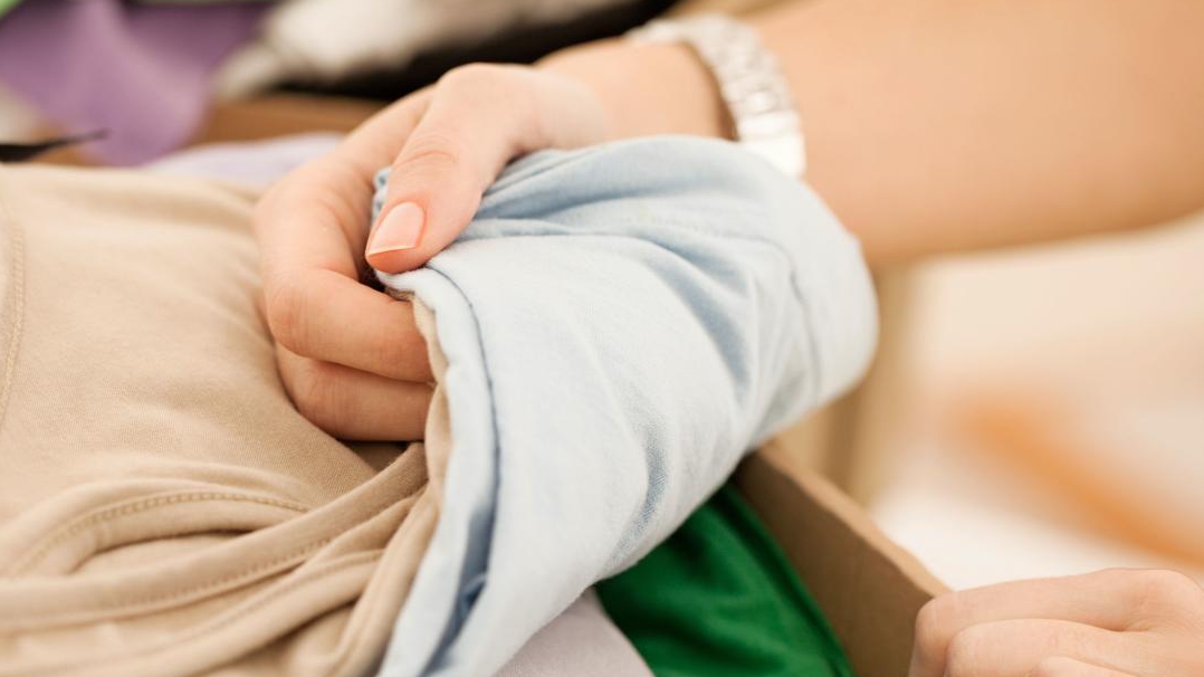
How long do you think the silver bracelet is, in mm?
60 mm

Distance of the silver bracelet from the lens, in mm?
555 mm

